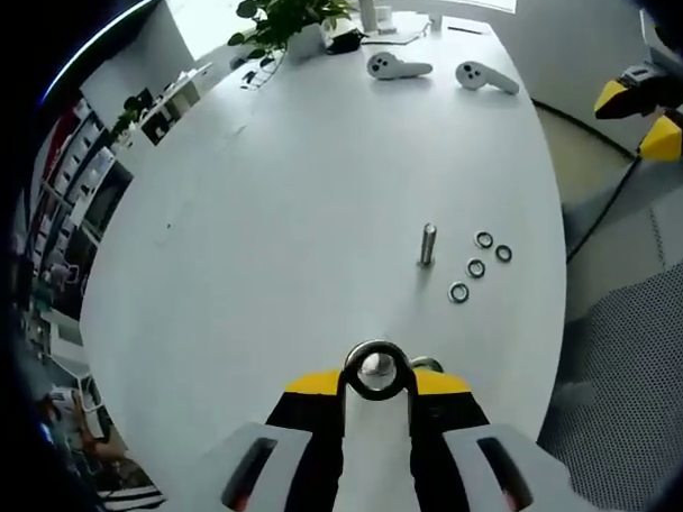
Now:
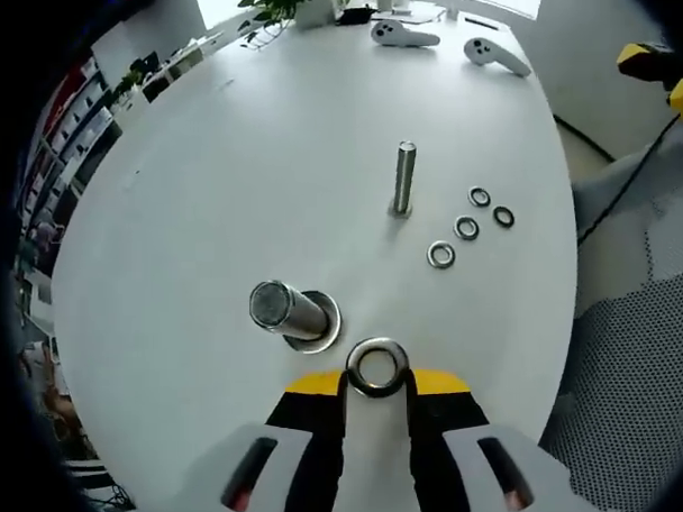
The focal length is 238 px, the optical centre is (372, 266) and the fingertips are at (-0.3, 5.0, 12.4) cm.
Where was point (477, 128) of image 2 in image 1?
[477, 167]
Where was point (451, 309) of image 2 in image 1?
[468, 332]
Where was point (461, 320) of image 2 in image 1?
[475, 339]
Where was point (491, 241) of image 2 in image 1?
[495, 276]
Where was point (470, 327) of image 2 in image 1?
[482, 343]
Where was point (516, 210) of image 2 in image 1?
[513, 245]
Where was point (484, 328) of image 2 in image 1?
[493, 343]
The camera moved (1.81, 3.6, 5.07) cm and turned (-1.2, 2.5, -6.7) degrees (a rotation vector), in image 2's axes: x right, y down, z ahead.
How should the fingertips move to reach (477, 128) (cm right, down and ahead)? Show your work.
Same point in image 1: (477, 167)
Lens distortion: too large to triangulate
Depth ≈ 20.6 cm
Right of the camera ≈ 11.3 cm
Down from the camera ≈ -14.8 cm
Offset = (right, down, depth) − fingertips = (11.3, -14.8, 20.6) − (-0.3, 5.0, 12.4) = (11.6, -19.8, 8.2) cm
Between the fingers? no
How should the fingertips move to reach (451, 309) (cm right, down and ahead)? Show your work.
Same point in image 1: (468, 332)
Lens distortion: too large to triangulate
Depth ≈ 14.3 cm
Right of the camera ≈ 4.9 cm
Down from the camera ≈ 2.7 cm
Offset = (right, down, depth) − fingertips = (4.9, 2.7, 14.3) − (-0.3, 5.0, 12.4) = (5.2, -2.3, 1.9) cm
Between the fingers? no
